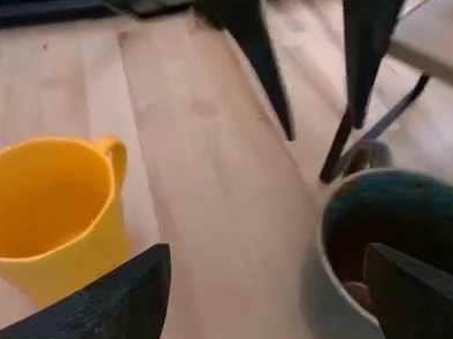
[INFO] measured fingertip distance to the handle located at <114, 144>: 188 millimetres
